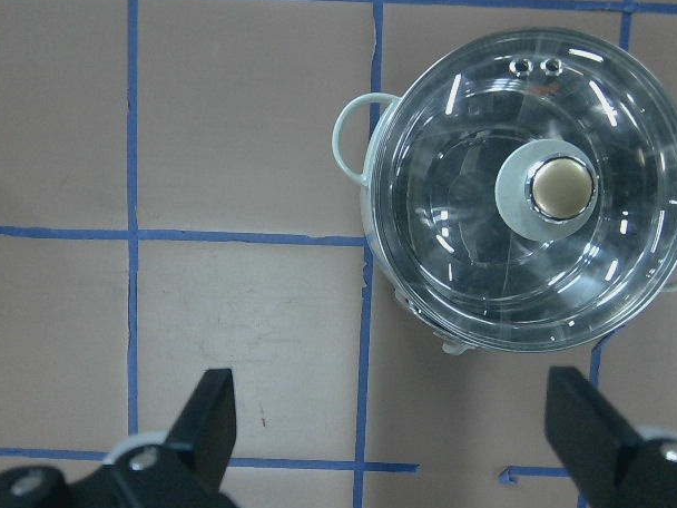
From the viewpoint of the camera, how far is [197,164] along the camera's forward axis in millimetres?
518

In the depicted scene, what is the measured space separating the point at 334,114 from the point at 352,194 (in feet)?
0.27

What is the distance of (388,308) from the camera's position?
20.55 inches

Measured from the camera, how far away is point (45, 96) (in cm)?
51.6

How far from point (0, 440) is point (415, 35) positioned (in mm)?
586

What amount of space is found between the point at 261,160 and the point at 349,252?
12.7 cm

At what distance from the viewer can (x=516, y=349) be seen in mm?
395

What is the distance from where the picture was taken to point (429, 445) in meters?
0.52

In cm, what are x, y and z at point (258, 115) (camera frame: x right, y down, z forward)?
(-7.9, -13.8, 51.6)

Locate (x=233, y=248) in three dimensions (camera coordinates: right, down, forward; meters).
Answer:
(-0.106, -0.005, 0.521)

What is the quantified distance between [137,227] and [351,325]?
0.775 ft

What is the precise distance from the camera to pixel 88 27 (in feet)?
1.68

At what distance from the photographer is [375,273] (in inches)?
20.53

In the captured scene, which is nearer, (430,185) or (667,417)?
(430,185)

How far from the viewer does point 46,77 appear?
1.690 feet

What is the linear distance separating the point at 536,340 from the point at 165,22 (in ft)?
1.48

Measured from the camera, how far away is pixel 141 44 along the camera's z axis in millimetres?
514

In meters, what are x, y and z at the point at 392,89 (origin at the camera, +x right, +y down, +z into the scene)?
(0.054, -0.165, 0.519)

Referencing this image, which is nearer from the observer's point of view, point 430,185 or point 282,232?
point 430,185

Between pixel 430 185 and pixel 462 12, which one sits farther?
pixel 462 12

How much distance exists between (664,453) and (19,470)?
0.410 feet
